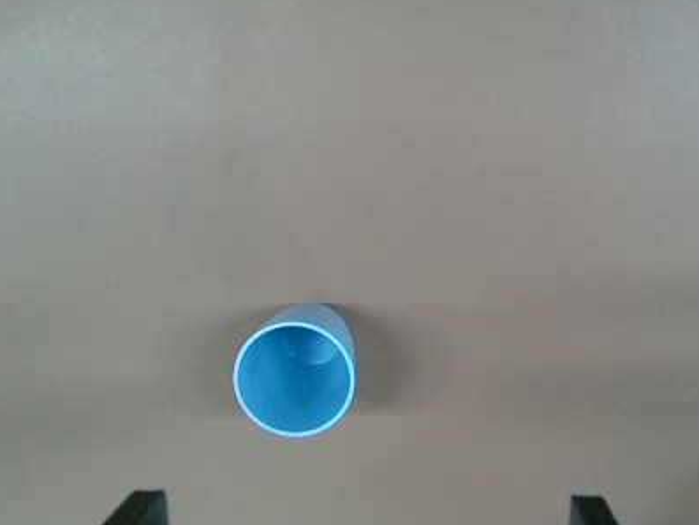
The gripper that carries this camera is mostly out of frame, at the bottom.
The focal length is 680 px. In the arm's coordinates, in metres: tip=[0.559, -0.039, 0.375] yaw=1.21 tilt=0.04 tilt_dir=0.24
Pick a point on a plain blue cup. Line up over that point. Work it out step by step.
Plain blue cup: pixel (296, 367)
Where the gripper would land: (391, 269)
Error right in the image ~ -0.075 m
Error up in the image ~ -0.073 m
Image right, in the arm's axes = (cos(yaw), sin(yaw)) = (cos(1.21), sin(1.21)) = (0.353, 0.936)
Image up, in the arm's axes = (-sin(yaw), cos(yaw)) = (-0.936, 0.353)
Move = error right * image right + error up * image up = -0.075 * (0.353, 0.936) + (-0.073) * (-0.936, 0.353) = (0.042, -0.096) m
Target = tip + move = (0.559, -0.039) + (0.042, -0.096) = (0.601, -0.135) m
Distance to move = sqrt(0.042**2 + (-0.096)**2) = 0.105 m
Already lined up (within 0.02 m)? 0.105 >= 0.02, so no
